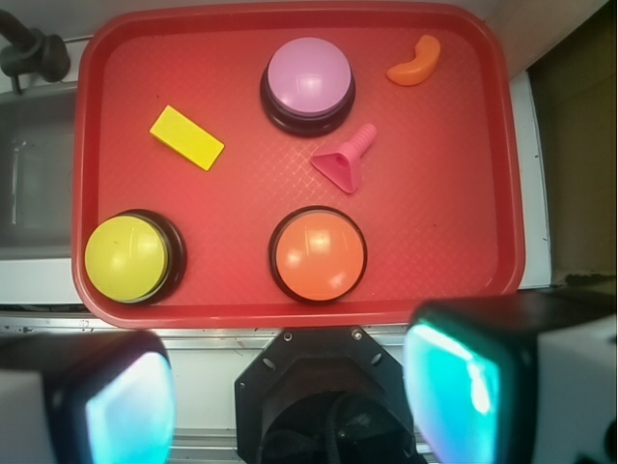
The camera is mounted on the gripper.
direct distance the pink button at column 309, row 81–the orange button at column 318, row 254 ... 144 mm
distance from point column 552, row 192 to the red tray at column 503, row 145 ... 73 mm
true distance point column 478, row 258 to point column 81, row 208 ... 368 mm
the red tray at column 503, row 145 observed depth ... 288 mm
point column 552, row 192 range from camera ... 296 mm
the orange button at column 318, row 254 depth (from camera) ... 251 mm
